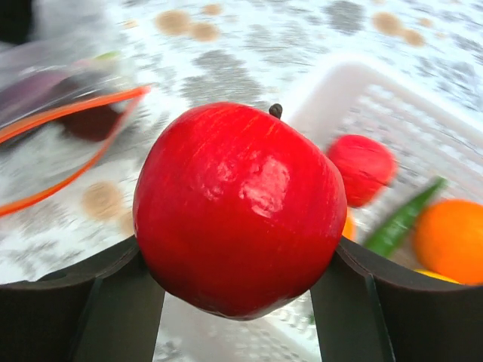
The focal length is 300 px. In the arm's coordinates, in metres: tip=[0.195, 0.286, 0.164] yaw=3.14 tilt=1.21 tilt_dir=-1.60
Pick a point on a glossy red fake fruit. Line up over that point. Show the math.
Glossy red fake fruit: pixel (240, 205)
Going straight down, the gripper lands at: (239, 222)
Error right in the picture ≈ -0.004 m
Error up in the picture ≈ -0.009 m (as if seen from straight overhead; perspective puts the point's pixel above the landing spot)
Picture right, in the arm's axes = (cos(yaw), sin(yaw)) = (cos(3.14), sin(3.14)) = (-1.000, 0.002)
Picture up, in the arm's axes = (-sin(yaw), cos(yaw)) = (-0.002, -1.000)
Move = error right * picture right + error up * picture up = -0.004 * (-1.000, 0.002) + (-0.009) * (-0.002, -1.000) = (0.004, 0.009) m
Target = tip + move = (0.195, 0.286) + (0.004, 0.009) = (0.199, 0.295) m
Distance to move = sqrt(0.004^2 + 0.009^2) = 0.010 m
Lined up before the move (within 0.02 m)? 0.010 < 0.02, so yes
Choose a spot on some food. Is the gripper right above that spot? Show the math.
Food: pixel (448, 235)
Going straight down, the gripper lands at: (239, 222)
Error right in the picture ≈ 0.183 m
Error up in the picture ≈ 0.010 m (as if seen from straight overhead; perspective puts the point's pixel below the landing spot)
Picture right, in the arm's axes = (cos(yaw), sin(yaw)) = (cos(3.14), sin(3.14)) = (-1.000, 0.002)
Picture up, in the arm's axes = (-sin(yaw), cos(yaw)) = (-0.002, -1.000)
Move = error right * picture right + error up * picture up = 0.183 * (-1.000, 0.002) + 0.010 * (-0.002, -1.000) = (-0.183, -0.010) m
Target = tip + move = (0.195, 0.286) + (-0.183, -0.010) = (0.012, 0.276) m
Distance to move = sqrt((-0.183)^2 + (-0.010)^2) = 0.183 m
Lined up (within 0.02 m)? 0.183 >= 0.02, so no
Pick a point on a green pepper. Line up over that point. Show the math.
Green pepper: pixel (386, 237)
Going straight down, the gripper lands at: (239, 222)
Error right in the picture ≈ 0.149 m
Error up in the picture ≈ 0.014 m (as if seen from straight overhead; perspective puts the point's pixel below the landing spot)
Picture right, in the arm's axes = (cos(yaw), sin(yaw)) = (cos(3.14), sin(3.14)) = (-1.000, 0.002)
Picture up, in the arm's axes = (-sin(yaw), cos(yaw)) = (-0.002, -1.000)
Move = error right * picture right + error up * picture up = 0.149 * (-1.000, 0.002) + 0.014 * (-0.002, -1.000) = (-0.149, -0.014) m
Target = tip + move = (0.195, 0.286) + (-0.149, -0.014) = (0.046, 0.272) m
Distance to move = sqrt((-0.149)^2 + (-0.014)^2) = 0.150 m
Lined up before the move (within 0.02 m)? 0.150 >= 0.02, so no
